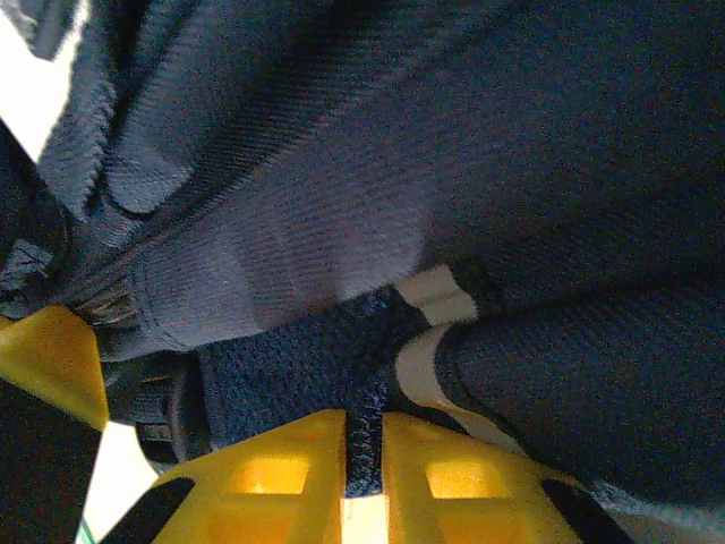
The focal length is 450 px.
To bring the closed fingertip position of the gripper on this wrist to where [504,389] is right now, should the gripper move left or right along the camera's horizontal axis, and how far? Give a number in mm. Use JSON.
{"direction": "right", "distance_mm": 19}

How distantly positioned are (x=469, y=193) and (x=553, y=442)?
38mm

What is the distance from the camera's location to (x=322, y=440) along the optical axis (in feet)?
0.247

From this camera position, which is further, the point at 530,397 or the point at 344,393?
the point at 344,393

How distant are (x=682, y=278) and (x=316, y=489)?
0.178 feet

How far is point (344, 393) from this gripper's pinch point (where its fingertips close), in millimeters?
9

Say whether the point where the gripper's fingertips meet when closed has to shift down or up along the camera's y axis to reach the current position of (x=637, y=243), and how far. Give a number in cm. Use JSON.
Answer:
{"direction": "up", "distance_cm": 3.8}

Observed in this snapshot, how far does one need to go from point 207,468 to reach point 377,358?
0.124 ft

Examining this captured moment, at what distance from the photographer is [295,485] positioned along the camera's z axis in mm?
72

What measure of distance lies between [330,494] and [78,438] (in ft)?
0.289

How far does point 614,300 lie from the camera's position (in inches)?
2.23

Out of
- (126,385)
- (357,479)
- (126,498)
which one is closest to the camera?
(357,479)

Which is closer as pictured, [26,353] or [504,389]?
[504,389]

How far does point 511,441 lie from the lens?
2.72 inches

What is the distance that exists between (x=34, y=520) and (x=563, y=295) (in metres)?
0.126

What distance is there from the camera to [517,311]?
0.218 feet

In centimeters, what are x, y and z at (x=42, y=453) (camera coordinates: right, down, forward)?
(-7.6, 4.4, 10.5)

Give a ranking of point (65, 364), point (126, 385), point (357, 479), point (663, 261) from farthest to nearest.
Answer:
point (126, 385) > point (65, 364) > point (357, 479) > point (663, 261)

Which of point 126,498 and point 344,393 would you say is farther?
point 126,498

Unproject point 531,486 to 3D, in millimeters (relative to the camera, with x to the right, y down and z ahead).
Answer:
(24, 30, 62)

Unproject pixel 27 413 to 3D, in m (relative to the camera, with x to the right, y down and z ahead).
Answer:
(-0.079, 0.034, 0.104)

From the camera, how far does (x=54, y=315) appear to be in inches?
5.08

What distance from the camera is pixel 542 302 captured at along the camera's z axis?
6.4cm

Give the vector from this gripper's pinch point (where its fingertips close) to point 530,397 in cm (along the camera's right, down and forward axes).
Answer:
(2.2, -1.6, -3.2)

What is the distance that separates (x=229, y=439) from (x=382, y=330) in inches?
2.23

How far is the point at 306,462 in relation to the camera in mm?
70

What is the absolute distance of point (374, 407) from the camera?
9.0cm
